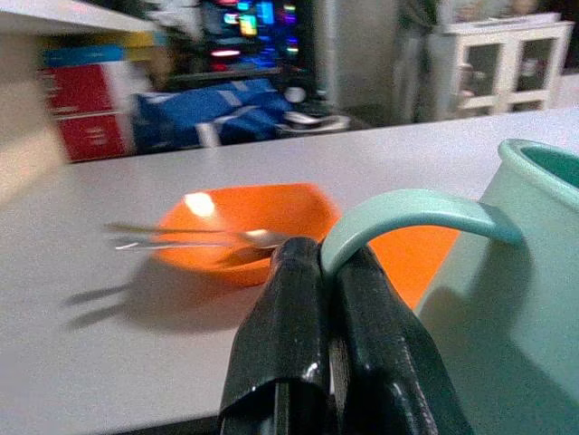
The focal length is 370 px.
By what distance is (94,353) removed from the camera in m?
0.307

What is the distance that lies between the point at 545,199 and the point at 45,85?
1.021 m

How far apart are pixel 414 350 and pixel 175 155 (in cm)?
84.0

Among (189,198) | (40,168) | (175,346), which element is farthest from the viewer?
(40,168)

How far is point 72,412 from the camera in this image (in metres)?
0.260

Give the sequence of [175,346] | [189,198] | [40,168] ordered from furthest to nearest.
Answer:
1. [40,168]
2. [189,198]
3. [175,346]

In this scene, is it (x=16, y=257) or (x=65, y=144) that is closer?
(x=16, y=257)

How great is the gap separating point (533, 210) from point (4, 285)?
1.658ft

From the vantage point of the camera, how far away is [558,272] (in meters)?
0.076

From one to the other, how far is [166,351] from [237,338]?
27.1 centimetres

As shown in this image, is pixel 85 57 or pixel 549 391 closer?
pixel 549 391

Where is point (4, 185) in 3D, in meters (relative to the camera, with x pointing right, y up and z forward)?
(-0.523, 0.054, 0.664)

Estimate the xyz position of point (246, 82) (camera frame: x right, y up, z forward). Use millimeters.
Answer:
(-123, 350, 976)

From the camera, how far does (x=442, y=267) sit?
0.372 feet

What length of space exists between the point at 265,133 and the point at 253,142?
6.8 centimetres

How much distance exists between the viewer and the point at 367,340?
0.199ft

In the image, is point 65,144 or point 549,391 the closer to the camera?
point 549,391

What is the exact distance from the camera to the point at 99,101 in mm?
858

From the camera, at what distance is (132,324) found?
336mm

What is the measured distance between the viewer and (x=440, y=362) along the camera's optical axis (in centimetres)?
6.4

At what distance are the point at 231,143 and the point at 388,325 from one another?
0.879 m

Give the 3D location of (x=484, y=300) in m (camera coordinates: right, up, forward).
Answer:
(0.048, -0.021, 0.092)

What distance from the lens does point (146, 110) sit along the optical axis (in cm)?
88.5
